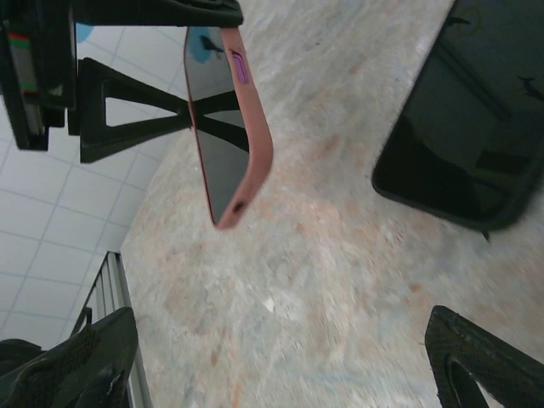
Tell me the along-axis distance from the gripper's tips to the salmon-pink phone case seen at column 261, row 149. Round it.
About 6 centimetres.
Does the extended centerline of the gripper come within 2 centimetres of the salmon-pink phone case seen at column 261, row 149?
No
